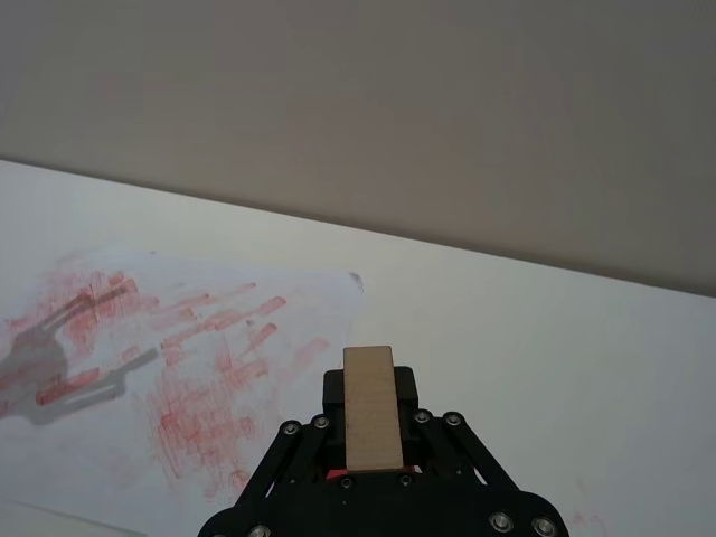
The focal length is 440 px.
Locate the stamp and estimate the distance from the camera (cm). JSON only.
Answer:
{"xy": [371, 405], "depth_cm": 14.4}

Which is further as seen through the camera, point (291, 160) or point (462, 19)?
point (291, 160)

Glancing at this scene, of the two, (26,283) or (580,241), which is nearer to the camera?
(580,241)

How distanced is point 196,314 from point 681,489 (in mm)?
331

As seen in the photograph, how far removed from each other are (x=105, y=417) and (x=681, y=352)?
14.91 inches

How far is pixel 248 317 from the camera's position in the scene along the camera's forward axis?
13.42 inches

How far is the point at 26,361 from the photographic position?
0.325 metres

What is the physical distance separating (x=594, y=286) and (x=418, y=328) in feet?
0.439

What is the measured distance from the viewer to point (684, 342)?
28.8 cm

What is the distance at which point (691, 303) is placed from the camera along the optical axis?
303 mm

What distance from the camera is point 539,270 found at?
0.341 metres

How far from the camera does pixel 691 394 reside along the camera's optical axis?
268 millimetres

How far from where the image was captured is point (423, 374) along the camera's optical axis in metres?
0.296

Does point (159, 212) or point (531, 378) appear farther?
point (159, 212)

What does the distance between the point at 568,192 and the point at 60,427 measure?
381 mm

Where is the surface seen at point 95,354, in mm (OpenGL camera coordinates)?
(-194, -63, -325)

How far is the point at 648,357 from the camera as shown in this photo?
28.6cm

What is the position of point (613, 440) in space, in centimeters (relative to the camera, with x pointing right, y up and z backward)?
(15.0, -10.0, -25.5)
